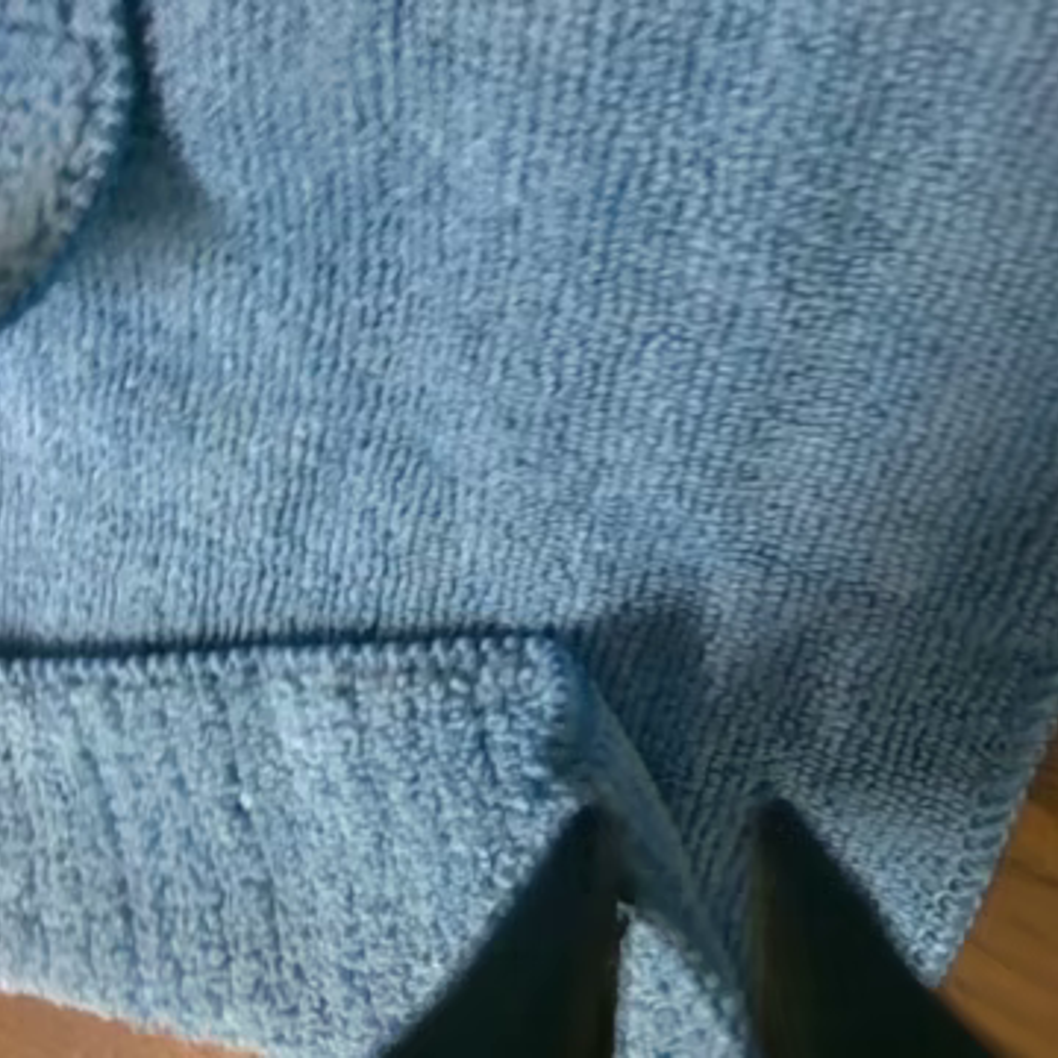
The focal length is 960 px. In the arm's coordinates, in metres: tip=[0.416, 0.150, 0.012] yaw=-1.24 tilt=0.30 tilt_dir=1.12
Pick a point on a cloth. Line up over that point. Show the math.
Cloth: pixel (477, 412)
Spot straight below the gripper: (703, 796)
Offset right in the image ≈ -0.025 m
Offset up in the image ≈ 0.044 m
Image right, in the arm's axes = (cos(yaw), sin(yaw)) = (cos(-1.24), sin(-1.24)) = (0.325, -0.946)
Image up, in the arm's axes = (-sin(yaw), cos(yaw)) = (0.946, 0.325)
Move = offset right × image right + offset up × image up = -0.025 × (0.325, -0.946) + 0.044 × (0.946, 0.325) = (0.033, 0.038) m
Target = tip + move = (0.416, 0.150) + (0.033, 0.038) = (0.449, 0.188) m
Length of the move = √(0.033² + 0.038²) = 0.050 m
Lined up before moving (within 0.02 m)? 0.050 ≥ 0.02, so no
